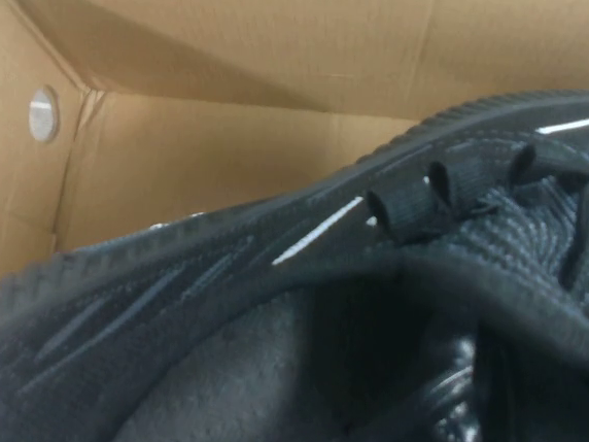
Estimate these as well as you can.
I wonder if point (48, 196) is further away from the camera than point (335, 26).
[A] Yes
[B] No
A
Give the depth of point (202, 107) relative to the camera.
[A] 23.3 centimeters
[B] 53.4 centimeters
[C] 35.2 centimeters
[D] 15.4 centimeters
C
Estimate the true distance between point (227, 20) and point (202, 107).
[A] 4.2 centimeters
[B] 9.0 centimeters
B
